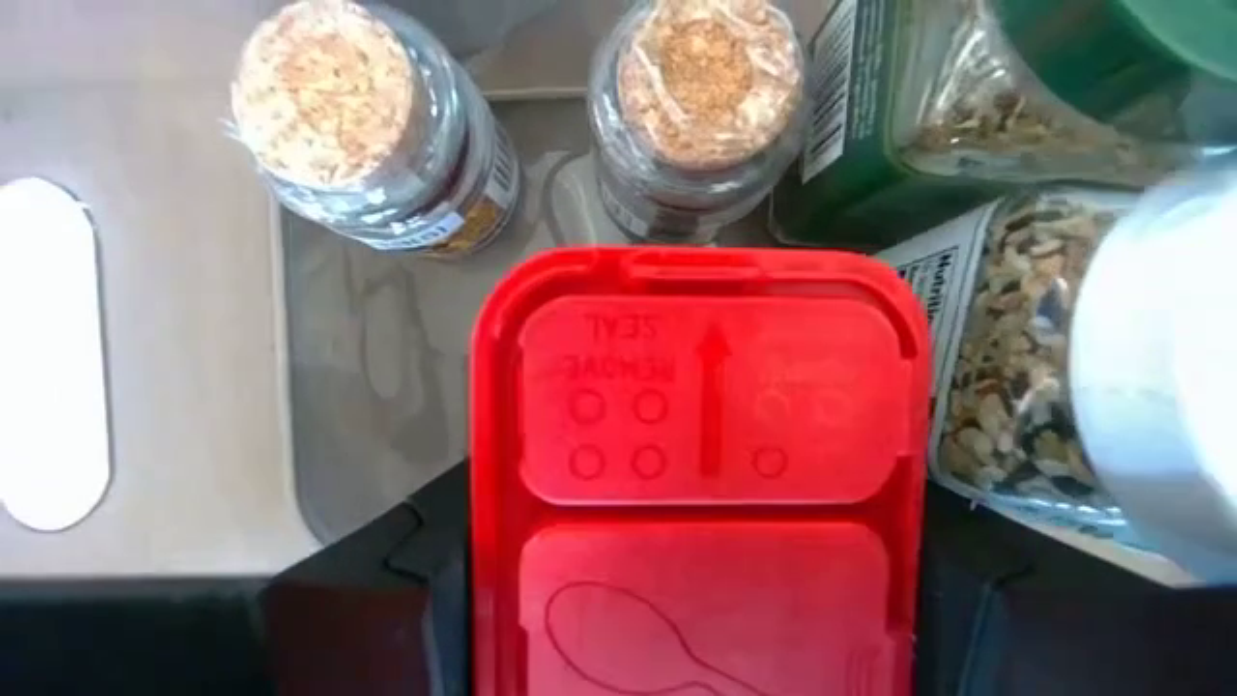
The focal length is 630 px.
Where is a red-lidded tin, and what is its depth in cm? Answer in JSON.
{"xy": [698, 445], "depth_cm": 6.5}
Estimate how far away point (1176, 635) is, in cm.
4.2
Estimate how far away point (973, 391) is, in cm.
7.8
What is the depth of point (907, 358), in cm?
6.5
